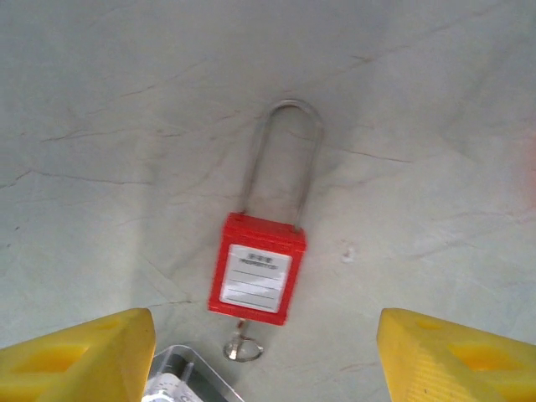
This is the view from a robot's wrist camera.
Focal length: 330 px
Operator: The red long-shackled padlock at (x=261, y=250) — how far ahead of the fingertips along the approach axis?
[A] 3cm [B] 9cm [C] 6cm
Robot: C
